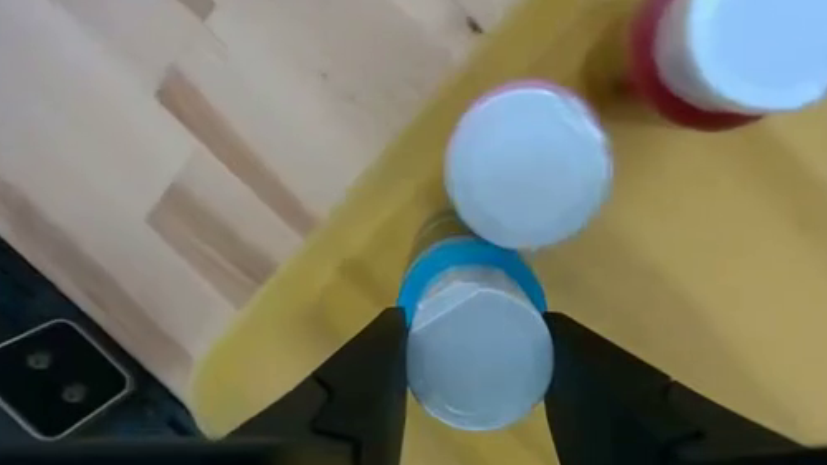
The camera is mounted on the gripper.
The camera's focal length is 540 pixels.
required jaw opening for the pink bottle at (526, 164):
26mm.
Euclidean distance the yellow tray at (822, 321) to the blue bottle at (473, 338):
156mm.
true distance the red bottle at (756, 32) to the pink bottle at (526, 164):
38mm.
